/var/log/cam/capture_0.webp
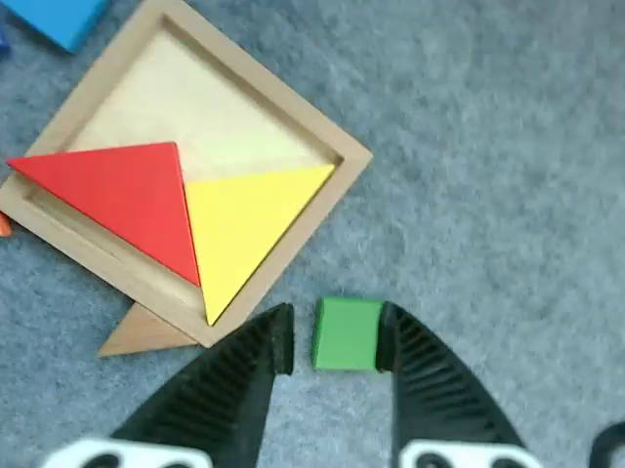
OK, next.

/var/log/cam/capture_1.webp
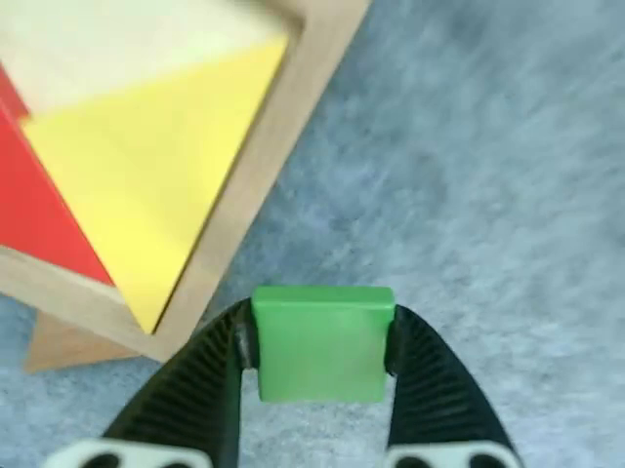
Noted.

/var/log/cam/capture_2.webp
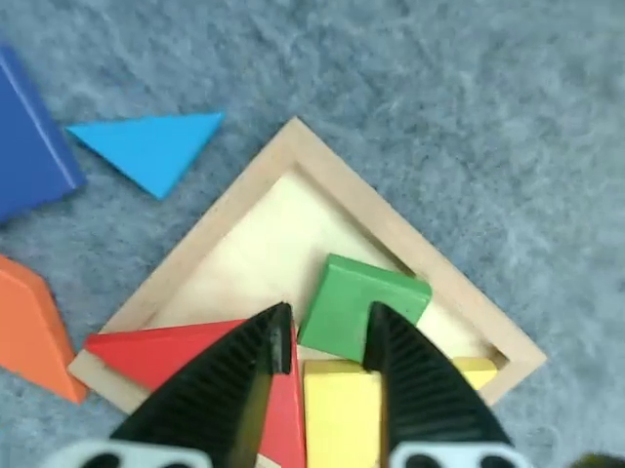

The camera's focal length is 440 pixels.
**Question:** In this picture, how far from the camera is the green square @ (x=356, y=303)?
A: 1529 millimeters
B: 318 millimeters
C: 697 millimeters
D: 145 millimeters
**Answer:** D

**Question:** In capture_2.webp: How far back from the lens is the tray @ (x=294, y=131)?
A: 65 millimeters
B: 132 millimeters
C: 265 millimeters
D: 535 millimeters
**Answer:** B

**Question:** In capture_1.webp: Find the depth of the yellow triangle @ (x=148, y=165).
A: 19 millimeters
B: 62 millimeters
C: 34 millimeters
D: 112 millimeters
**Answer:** D

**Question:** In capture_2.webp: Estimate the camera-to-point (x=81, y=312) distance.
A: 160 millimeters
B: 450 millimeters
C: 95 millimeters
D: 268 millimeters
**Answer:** A

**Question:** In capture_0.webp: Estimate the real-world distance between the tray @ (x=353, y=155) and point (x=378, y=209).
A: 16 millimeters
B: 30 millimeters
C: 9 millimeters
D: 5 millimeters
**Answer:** B

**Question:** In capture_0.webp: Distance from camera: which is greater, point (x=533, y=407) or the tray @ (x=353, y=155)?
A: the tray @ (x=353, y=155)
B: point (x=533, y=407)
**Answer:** B

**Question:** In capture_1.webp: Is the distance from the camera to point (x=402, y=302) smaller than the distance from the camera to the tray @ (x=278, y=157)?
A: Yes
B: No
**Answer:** B

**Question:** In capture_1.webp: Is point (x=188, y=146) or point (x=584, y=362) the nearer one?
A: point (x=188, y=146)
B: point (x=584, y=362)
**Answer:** A

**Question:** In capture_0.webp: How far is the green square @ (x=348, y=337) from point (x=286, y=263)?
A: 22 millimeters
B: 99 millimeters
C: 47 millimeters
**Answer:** C

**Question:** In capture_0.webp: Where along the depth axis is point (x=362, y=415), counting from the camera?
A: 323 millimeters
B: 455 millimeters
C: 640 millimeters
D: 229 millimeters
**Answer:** D

